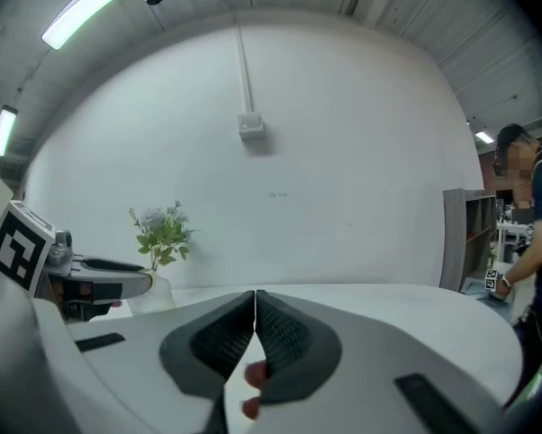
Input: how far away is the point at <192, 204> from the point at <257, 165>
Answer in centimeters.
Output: 27.1
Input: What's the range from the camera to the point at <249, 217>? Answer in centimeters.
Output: 49.2
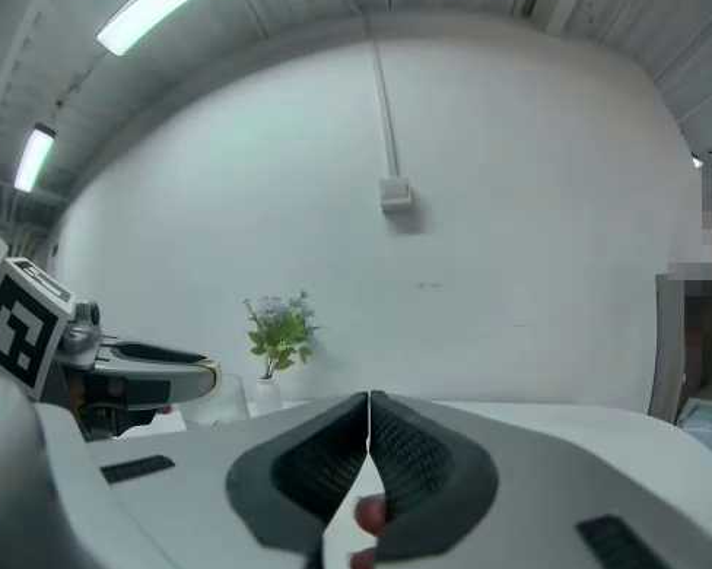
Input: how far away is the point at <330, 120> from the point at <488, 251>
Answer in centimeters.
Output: 65.2
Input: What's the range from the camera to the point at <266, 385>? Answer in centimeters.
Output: 44.9
